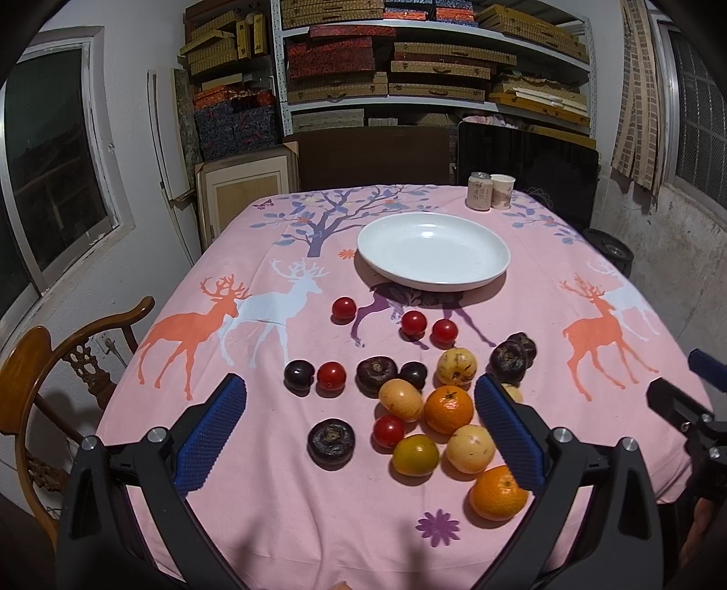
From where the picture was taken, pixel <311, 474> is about 201 millimeters away.
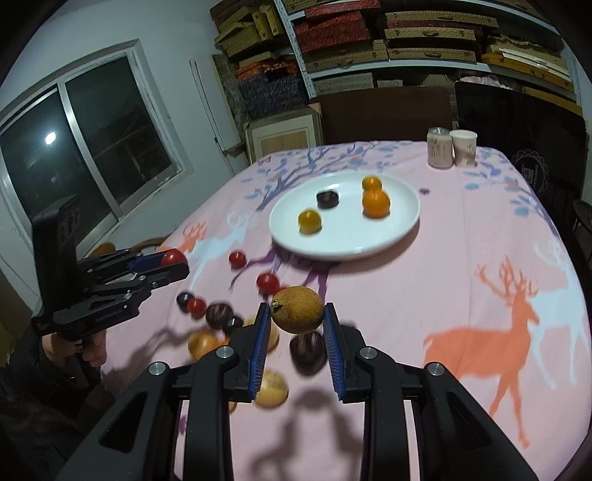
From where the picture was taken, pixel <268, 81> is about 1358 millimeters away.
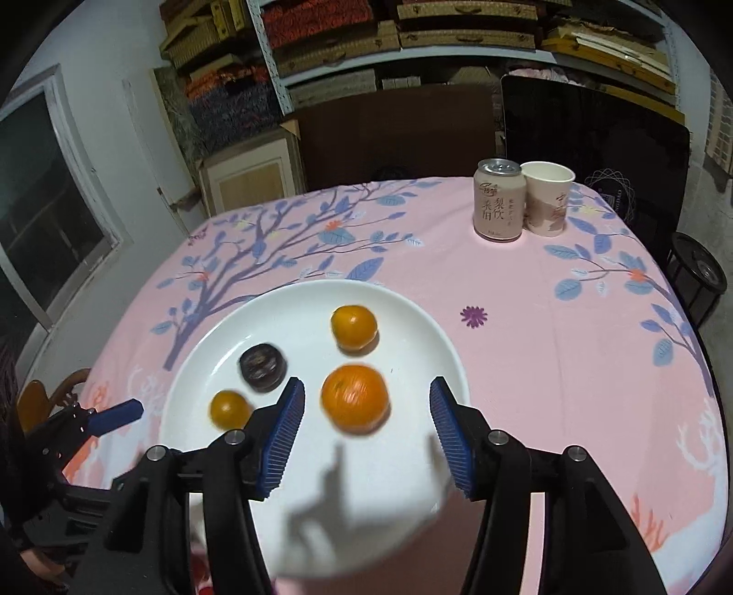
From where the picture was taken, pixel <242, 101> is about 1021 millimeters away.
